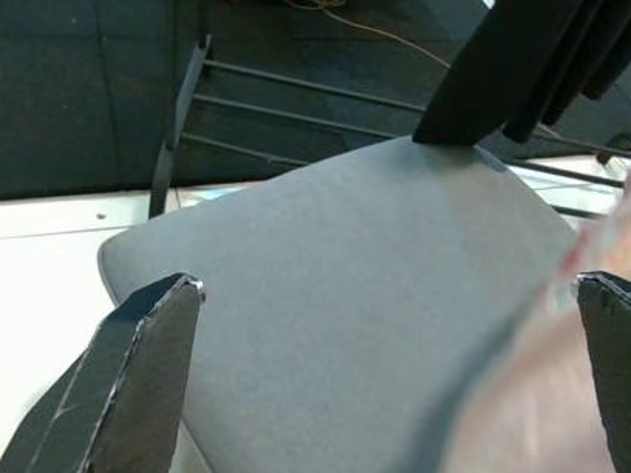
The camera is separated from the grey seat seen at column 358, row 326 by 26.0 inches.
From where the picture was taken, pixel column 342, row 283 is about 27.5 inches away.
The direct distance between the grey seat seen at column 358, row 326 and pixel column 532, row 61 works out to 15.2 inches.
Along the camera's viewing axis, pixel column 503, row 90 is 31.3 inches out.
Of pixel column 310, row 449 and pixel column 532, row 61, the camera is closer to pixel column 310, row 449.
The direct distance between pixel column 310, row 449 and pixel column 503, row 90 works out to 19.8 inches.
